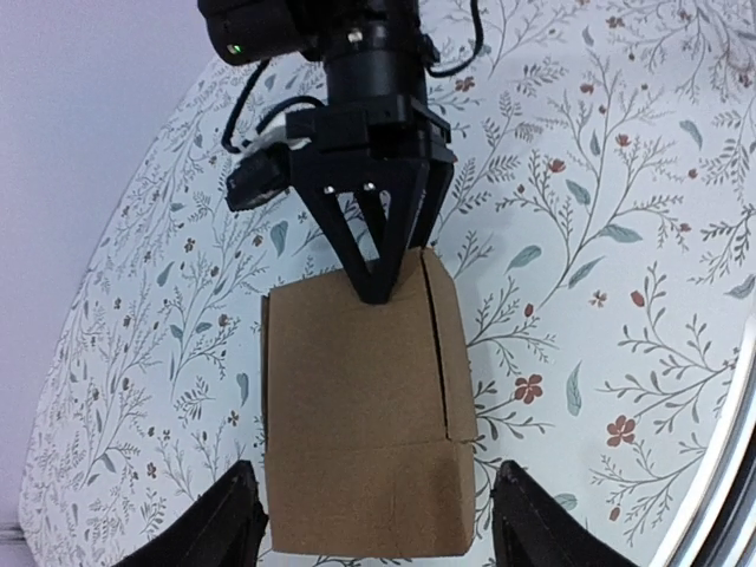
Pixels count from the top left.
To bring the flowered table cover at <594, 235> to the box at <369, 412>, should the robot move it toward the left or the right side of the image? Left.
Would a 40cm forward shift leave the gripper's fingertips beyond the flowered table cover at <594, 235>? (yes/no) Yes.
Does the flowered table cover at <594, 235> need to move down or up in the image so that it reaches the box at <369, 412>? Down.
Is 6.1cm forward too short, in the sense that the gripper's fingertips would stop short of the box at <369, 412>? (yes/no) Yes.
